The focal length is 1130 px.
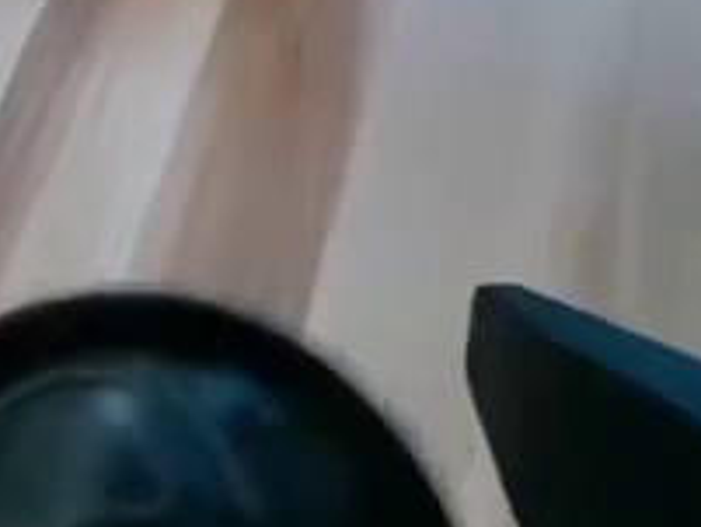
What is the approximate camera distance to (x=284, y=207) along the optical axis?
0.287m

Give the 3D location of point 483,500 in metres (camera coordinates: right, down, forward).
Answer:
(0.027, 0.053, 0.277)

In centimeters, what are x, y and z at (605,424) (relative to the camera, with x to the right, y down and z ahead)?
(1.8, 1.1, 9.2)

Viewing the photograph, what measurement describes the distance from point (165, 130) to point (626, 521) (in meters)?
0.210

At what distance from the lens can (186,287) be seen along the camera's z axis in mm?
270

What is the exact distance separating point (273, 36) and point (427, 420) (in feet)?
0.347

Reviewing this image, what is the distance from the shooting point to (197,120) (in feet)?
0.943

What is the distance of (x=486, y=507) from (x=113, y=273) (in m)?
0.099

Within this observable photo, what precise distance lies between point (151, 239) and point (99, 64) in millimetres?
49

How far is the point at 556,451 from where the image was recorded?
99mm

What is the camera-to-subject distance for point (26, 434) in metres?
0.092

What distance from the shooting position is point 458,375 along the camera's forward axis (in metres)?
0.286

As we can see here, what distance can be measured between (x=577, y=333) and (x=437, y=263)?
196 mm

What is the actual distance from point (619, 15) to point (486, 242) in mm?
88

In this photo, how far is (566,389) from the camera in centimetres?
9.6

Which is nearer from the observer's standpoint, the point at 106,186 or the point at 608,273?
the point at 106,186

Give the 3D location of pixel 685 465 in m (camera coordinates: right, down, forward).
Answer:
(0.021, 0.013, 0.085)

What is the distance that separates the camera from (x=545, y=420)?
100 millimetres

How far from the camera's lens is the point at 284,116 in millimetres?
296
